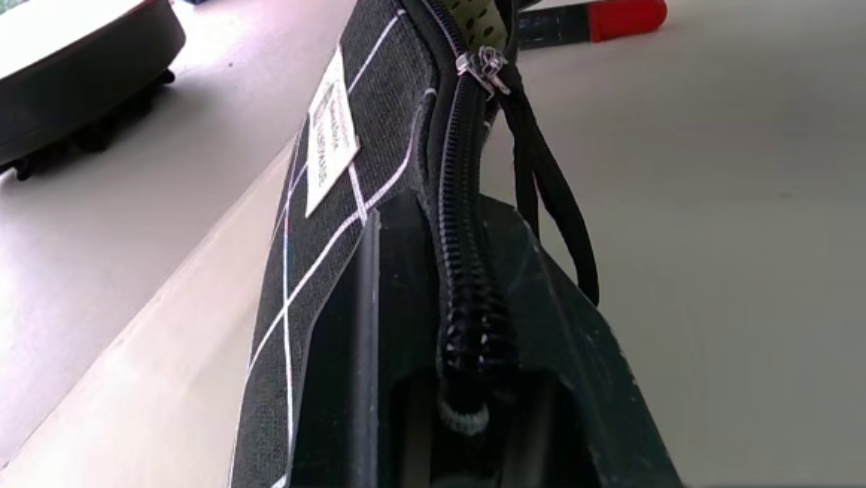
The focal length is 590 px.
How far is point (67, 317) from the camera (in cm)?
24.7
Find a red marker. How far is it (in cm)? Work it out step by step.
Position in the image: (602, 20)
Opposite edges: (590, 3), (594, 40)
Size in the image = √((594 - 590)² + (40 - 3)²) = 37 px
Physical size ≈ 1.7 cm
Depth = focal length · physical size / size in the image = 590 · 1.7 / 37 = 27.1 cm
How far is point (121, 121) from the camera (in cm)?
41.1
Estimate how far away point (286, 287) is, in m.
0.154
